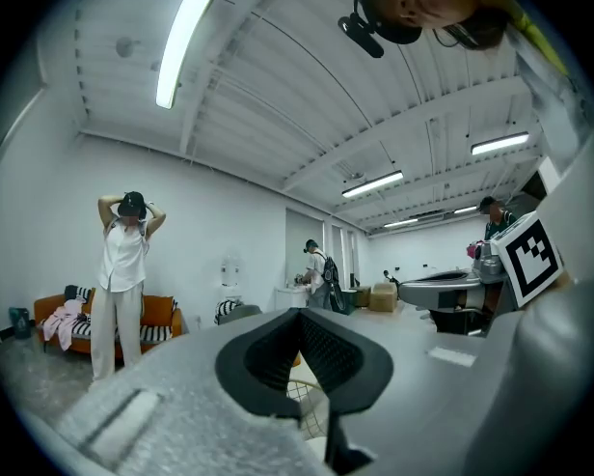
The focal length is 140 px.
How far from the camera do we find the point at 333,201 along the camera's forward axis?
3.73 m

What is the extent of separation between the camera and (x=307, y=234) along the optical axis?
11.400ft

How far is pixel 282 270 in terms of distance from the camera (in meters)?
2.74

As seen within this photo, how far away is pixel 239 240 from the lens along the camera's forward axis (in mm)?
2271

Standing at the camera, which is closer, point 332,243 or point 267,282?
point 267,282

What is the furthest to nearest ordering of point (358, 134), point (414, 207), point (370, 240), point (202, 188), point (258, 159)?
point (370, 240), point (414, 207), point (258, 159), point (202, 188), point (358, 134)

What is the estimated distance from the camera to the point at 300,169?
2517 mm

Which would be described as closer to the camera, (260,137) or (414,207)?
(260,137)

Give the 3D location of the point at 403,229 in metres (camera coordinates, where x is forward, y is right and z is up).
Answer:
(4.552, 3.819, 0.315)

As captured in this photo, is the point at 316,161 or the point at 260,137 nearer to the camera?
the point at 260,137

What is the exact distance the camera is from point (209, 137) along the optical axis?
1.68 m

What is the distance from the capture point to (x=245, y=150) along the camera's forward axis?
201.4 centimetres

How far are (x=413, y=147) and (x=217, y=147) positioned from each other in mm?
3065

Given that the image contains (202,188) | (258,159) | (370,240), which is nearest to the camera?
(202,188)

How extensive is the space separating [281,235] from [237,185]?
1241 millimetres

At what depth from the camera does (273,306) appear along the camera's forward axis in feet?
8.12

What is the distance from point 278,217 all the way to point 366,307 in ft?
10.73

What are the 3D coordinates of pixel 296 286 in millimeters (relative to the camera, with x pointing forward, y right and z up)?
(2708, -8, -928)

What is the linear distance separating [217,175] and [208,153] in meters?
0.40

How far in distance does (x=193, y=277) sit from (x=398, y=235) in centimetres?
607.0

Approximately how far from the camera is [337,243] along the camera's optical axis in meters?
4.39

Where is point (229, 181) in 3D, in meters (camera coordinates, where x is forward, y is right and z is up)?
(2.310, -1.167, 0.998)

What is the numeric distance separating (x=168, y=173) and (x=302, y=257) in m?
2.92
